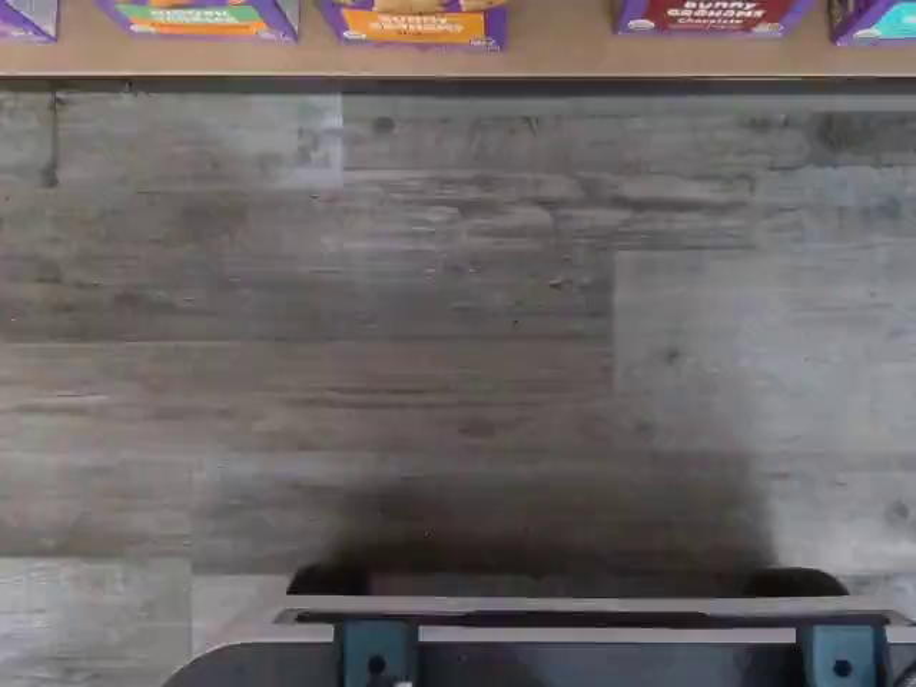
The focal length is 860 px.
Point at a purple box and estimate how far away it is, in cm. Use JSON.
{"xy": [473, 25], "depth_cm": 65.6}
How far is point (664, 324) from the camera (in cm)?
78.6
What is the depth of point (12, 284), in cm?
80.2
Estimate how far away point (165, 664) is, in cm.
80.2
